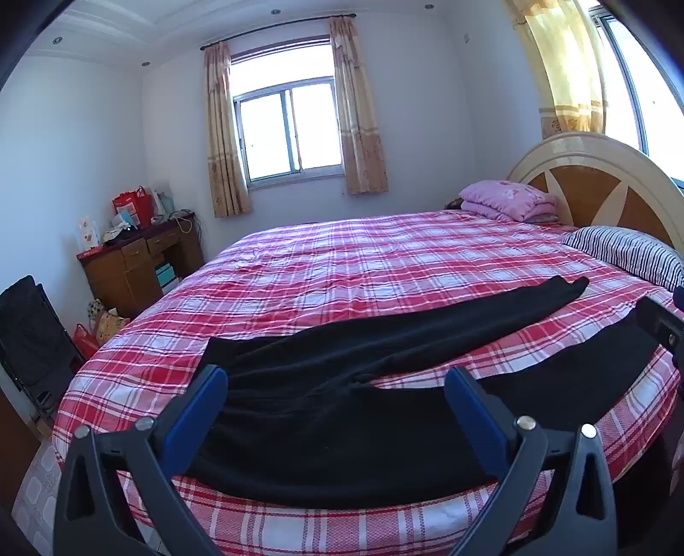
Query: Which one is closer up, pixel (515, 328) or pixel (296, 474)? Reply in plain English.
Result: Going with pixel (296, 474).
Query: Which one is closer up, pixel (210, 184) or pixel (504, 218)? Reply in plain English.
Result: Going with pixel (504, 218).
Query: Which one is closer up, pixel (460, 115) or pixel (121, 267)? Reply in plain English.
Result: Going with pixel (121, 267).
